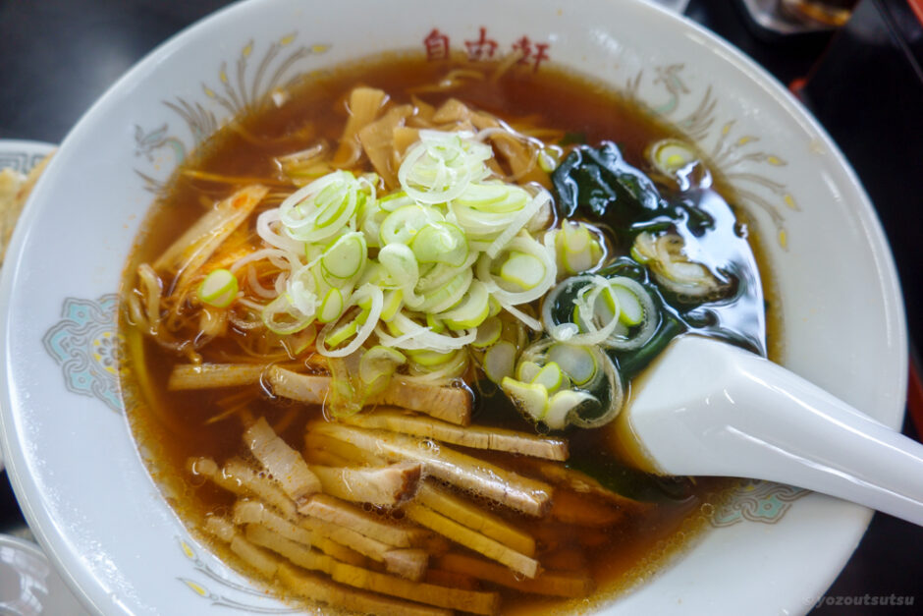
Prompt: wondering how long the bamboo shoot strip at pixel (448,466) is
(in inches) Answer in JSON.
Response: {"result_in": 2.1}

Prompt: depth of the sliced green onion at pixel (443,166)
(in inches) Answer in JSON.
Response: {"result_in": 6.7}

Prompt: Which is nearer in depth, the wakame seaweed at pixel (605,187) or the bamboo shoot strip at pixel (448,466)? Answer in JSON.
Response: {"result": "bamboo shoot strip"}

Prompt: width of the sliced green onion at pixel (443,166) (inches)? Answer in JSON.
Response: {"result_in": 0.9}

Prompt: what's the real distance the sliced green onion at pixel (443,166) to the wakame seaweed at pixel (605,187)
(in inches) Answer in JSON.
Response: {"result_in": 1.8}

